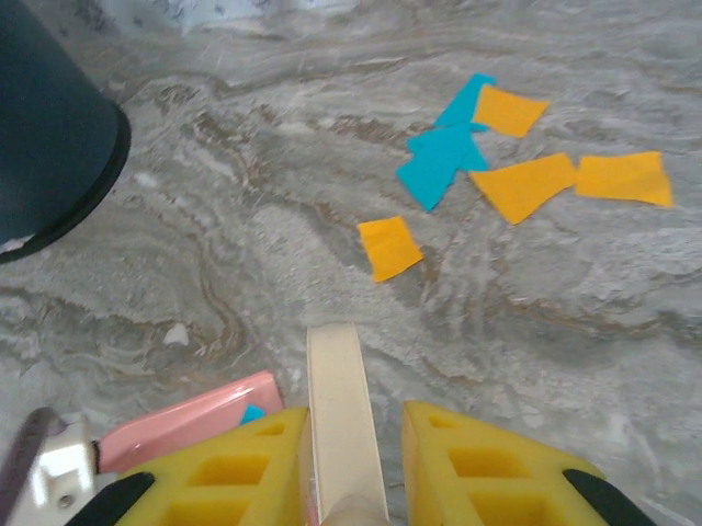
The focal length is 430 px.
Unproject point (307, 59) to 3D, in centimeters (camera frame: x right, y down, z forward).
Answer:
(-4.9, -22.1, 46.3)

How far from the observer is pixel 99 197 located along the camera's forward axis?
417 mm

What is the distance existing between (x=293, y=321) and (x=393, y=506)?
5.43 inches

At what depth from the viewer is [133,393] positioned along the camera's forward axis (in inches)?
12.33

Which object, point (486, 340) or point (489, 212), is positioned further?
point (489, 212)

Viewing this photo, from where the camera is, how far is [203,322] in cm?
33.1

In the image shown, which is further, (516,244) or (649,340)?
(516,244)

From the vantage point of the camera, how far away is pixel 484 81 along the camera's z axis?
15.54 inches

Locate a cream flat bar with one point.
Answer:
[339, 407]

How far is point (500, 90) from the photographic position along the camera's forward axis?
0.39 m

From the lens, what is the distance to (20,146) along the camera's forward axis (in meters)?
0.35

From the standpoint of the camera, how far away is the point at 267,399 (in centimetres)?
28.5

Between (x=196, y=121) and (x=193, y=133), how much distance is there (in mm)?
17

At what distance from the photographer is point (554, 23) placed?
414mm

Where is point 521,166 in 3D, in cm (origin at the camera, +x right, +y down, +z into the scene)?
(13.5, -7.8, 34.0)

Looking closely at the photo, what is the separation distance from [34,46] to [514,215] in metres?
0.42

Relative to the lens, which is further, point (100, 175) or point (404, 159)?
point (100, 175)

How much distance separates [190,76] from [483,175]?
0.36m
